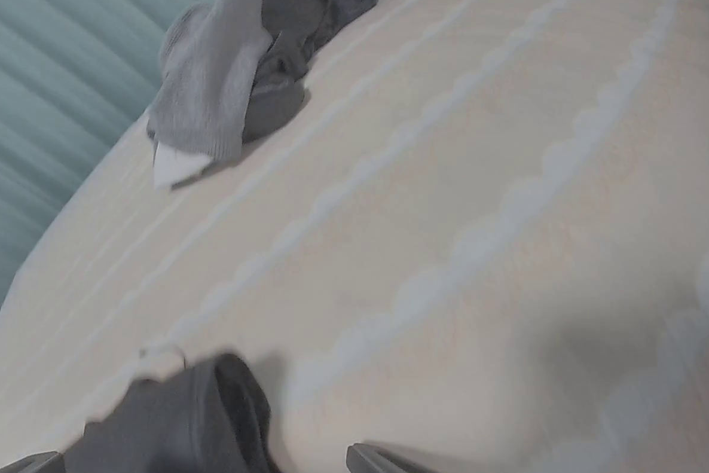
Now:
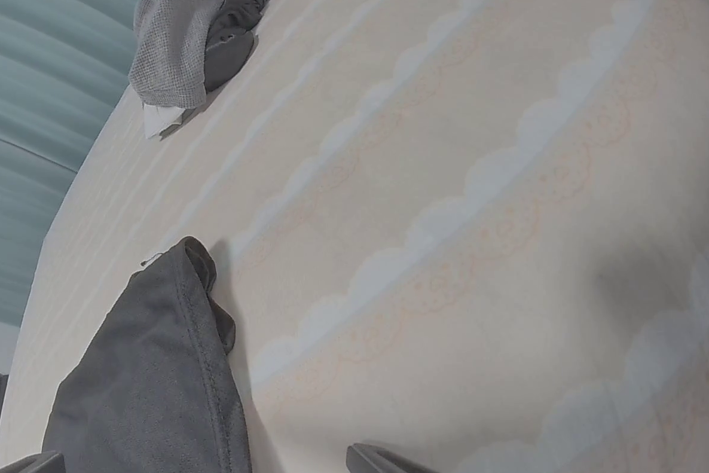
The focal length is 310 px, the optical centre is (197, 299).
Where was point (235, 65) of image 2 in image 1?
[283, 117]
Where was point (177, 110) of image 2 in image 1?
[203, 158]
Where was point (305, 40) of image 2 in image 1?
[386, 102]
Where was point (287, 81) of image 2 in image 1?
[369, 147]
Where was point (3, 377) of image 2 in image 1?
out of view
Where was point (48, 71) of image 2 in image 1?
[49, 99]
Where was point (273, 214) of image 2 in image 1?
[376, 342]
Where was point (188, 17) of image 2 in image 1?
[233, 51]
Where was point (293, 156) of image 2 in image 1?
[400, 257]
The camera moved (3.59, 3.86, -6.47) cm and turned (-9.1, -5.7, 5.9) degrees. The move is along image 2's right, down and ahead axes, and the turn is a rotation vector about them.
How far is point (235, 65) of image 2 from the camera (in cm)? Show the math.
In image 1: (283, 117)
Lens distortion: too large to triangulate
Depth by eye ≈ 25.9 cm
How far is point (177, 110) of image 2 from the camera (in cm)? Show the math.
In image 1: (203, 158)
Lens distortion: too large to triangulate
Depth by eye ≈ 30.0 cm
